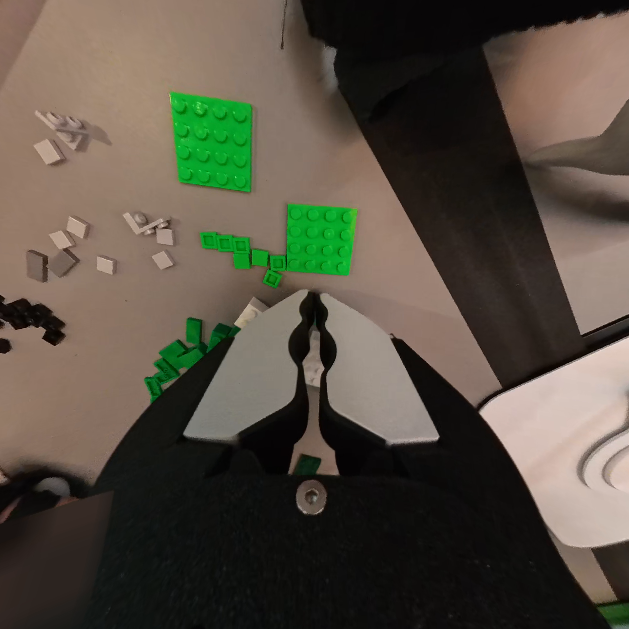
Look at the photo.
* **the black bar at (459, 204) camera range:** 12 cm.
* **est. distance the black bar at (459, 204) to the surface at (325, 225):** 6 cm.
* **the white brick at (313, 364) distance from lens:** 15 cm.
* **deeper of the white tray at (561, 459) and the loose green tile at (271, 279):** The white tray.
* **the surface at (135, 441) z-depth:** 6 cm.
* **lens-to-surface at (514, 223) distance:** 12 cm.
* **the surface at (144, 350) camera depth:** 17 cm.
* **the surface at (623, 182) depth:** 11 cm.
